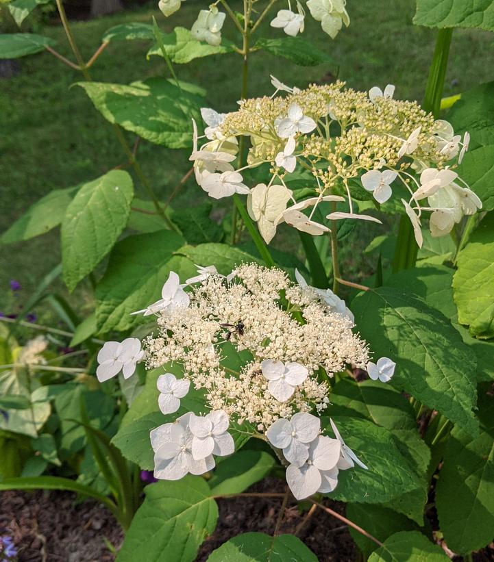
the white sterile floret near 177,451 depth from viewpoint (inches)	15.6
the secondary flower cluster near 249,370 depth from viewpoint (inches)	16.0
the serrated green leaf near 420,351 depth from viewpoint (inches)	17.6
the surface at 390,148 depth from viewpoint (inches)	17.8
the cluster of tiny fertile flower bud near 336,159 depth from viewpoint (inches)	17.6
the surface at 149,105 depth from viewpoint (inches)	24.8
